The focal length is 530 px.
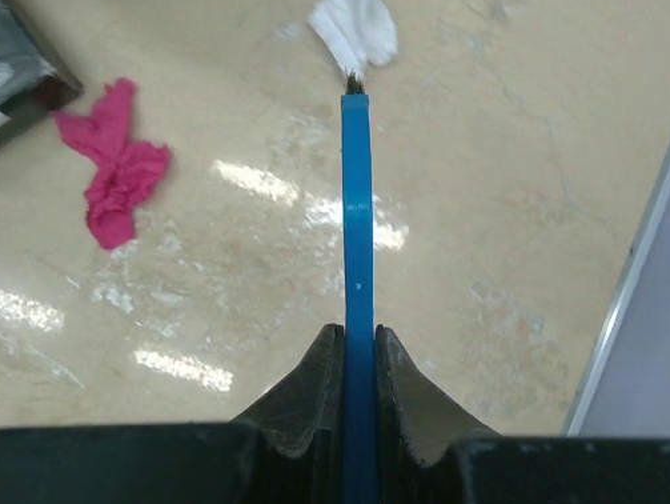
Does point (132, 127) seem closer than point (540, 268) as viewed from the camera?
Yes

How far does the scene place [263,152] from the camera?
0.394 meters

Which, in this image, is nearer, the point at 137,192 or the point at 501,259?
the point at 137,192

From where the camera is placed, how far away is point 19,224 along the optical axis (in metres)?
0.376

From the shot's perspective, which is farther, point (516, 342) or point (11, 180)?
point (516, 342)

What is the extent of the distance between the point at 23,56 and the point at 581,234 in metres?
0.414

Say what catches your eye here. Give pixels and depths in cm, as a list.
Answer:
- white paper scrap [353, 26]: 38.0 cm
- table [542, 187]: 41.9 cm
- pink scrap [117, 175]: 36.9 cm
- small blue brush [356, 200]: 12.1 cm

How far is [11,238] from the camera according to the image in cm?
37.6

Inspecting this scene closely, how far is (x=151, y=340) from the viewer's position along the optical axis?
15.28 inches

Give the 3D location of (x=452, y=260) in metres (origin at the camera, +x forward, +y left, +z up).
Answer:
(0.412, -0.093, -0.007)

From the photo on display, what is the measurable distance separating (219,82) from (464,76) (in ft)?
0.611

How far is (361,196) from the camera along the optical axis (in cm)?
12.1

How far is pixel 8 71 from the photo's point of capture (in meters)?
0.324

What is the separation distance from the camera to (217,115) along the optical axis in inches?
15.33

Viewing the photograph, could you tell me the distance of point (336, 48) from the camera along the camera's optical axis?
377 mm

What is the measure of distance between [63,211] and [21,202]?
2.7cm

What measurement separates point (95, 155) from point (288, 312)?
0.174 meters

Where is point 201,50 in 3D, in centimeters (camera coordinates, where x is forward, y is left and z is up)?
(38.7, 9.5, 14.5)
